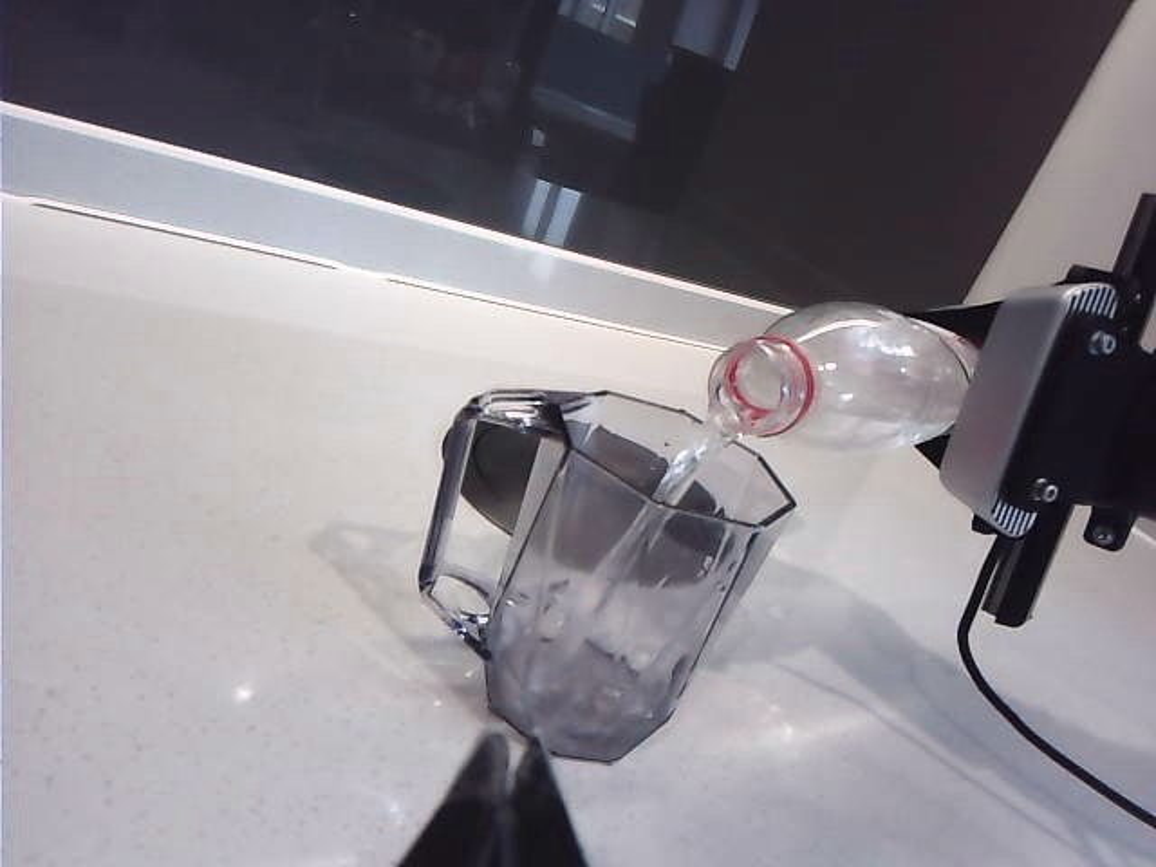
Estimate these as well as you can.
Operator: If the arm adds an item to the left end of the row formed by the mug at (587, 587) and the bottle at (844, 374), which one does it go next to, the bottle at (844, 374) or the mug at (587, 587)?
A) the bottle
B) the mug
Robot: B
Operator: Which word wrongly describes where the bottle at (844, 374) is relative to the mug at (587, 587), left or right?
A) left
B) right
Robot: A
